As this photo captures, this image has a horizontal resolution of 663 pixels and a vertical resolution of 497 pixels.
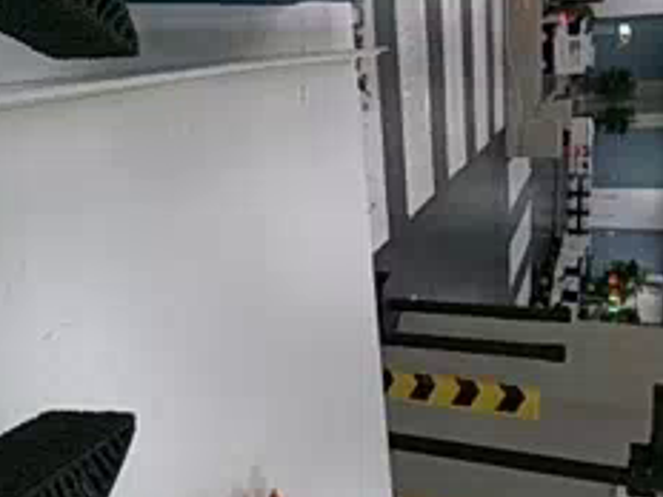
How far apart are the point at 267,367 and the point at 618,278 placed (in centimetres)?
1113.1

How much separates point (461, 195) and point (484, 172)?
0.867m

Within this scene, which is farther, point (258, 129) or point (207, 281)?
point (258, 129)

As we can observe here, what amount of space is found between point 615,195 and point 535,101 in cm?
858.1

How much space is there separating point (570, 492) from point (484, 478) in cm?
35.8

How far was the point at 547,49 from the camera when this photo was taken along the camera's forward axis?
8470 mm

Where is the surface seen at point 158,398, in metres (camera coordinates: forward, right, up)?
(0.427, -0.115, -0.101)

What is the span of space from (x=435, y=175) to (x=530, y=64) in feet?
12.536

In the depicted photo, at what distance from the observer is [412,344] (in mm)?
2605

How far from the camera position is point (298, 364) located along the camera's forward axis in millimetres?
610

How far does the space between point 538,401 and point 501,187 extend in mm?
4073

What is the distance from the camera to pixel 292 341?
600mm

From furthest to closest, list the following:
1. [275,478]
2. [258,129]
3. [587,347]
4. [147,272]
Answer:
[587,347], [275,478], [258,129], [147,272]

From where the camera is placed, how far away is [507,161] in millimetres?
6568

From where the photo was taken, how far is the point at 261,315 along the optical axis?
1.783ft

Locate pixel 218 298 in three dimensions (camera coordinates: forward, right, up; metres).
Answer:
(0.486, -0.086, -0.038)

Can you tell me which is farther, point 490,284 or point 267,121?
point 490,284

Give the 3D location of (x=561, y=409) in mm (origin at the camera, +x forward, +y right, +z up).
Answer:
(2478, 938, -657)

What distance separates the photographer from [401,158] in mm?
3248

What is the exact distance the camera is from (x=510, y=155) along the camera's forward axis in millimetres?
6559

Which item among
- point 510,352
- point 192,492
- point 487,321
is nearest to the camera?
point 192,492

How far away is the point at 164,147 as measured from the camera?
0.417m

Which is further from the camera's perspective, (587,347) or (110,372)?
(587,347)
